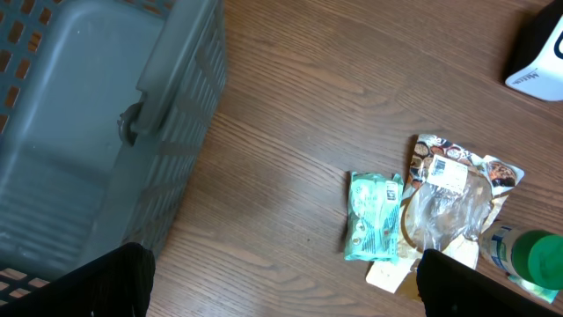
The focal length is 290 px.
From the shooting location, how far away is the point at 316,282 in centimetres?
40.8

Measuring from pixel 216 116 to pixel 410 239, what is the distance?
31.9 cm

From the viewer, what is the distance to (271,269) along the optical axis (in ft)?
1.331

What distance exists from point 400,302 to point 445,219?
0.137 m

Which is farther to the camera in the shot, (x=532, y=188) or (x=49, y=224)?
(x=532, y=188)

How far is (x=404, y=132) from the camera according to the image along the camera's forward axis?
417 millimetres

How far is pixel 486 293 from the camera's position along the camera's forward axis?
6.6 centimetres

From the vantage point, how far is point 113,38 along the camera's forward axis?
1.256ft

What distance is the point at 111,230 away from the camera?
0.539 feet

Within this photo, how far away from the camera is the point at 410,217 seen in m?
0.397

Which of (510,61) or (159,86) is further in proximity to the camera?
(510,61)

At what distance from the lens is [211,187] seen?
40.4 cm

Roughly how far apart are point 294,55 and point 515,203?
39.5cm

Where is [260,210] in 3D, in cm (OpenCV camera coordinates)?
(-3.1, 7.3, 40.7)

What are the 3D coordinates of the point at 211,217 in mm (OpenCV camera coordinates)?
(-100, 83, 404)

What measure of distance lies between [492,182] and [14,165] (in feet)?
2.078

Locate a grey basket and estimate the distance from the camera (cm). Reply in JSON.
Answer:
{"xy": [79, 114], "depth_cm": 37.5}

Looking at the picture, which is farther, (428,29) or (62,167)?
(428,29)
